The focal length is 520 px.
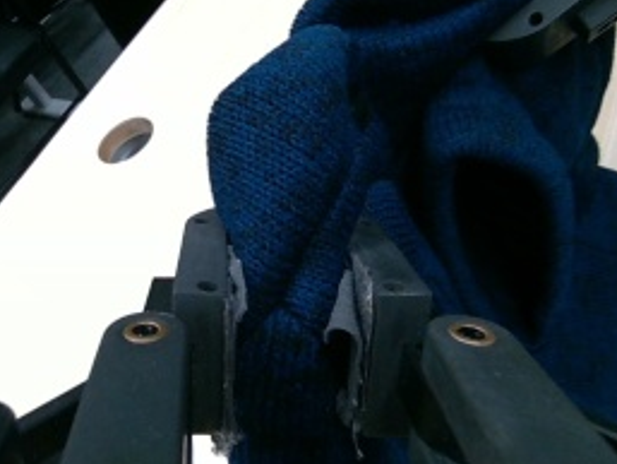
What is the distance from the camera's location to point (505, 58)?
0.135m

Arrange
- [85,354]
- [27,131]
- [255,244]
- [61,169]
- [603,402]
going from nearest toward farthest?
[255,244] < [603,402] < [85,354] < [61,169] < [27,131]

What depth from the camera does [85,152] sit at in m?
0.408

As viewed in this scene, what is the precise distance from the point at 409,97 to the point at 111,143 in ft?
1.192

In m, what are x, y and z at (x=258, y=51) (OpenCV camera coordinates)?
(-0.042, -0.146, 0.420)

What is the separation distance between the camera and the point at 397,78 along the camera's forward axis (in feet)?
0.344

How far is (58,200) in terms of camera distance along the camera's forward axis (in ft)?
1.249

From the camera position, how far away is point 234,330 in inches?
3.22

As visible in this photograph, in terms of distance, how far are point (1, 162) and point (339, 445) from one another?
1900 millimetres

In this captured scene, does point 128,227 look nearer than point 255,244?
No

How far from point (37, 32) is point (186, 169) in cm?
104.4

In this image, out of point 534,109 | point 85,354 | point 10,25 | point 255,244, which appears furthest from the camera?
point 10,25

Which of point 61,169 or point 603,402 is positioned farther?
point 61,169

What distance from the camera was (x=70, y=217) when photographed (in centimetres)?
36.5

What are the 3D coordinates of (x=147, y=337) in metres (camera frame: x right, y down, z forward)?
(-0.021, 0.014, 0.066)

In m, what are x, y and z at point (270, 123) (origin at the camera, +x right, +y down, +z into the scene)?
(-0.007, -0.018, 0.086)

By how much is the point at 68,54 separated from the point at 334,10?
7.028ft

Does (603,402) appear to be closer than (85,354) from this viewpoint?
Yes

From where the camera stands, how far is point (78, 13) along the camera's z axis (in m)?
2.133

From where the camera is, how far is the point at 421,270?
4.04 inches

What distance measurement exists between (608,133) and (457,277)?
0.220 m

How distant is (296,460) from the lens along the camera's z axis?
0.284 ft

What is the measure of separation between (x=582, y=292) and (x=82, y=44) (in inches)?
83.36
